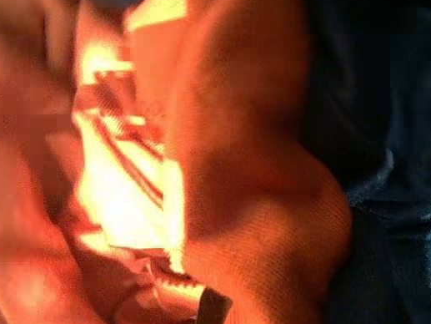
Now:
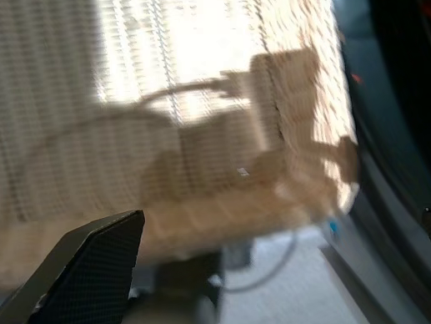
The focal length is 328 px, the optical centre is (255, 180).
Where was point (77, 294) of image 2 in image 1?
on the gripper
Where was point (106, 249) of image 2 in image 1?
on the gripper
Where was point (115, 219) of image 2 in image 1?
on the gripper
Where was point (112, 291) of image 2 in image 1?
on the gripper
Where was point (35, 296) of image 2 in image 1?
on the gripper
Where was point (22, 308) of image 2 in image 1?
on the gripper
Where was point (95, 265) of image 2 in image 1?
on the gripper
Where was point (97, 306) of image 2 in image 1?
on the gripper
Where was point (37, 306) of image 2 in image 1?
on the gripper
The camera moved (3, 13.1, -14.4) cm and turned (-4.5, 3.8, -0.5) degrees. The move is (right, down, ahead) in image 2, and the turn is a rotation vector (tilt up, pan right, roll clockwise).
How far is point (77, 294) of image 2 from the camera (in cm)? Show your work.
Match in image 1: it moves with the camera, so can't triangulate
Depth by eye ≈ 7.1 cm
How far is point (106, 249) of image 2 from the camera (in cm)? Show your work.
Match in image 1: it moves with the camera, so can't triangulate
Depth by eye ≈ 8.3 cm
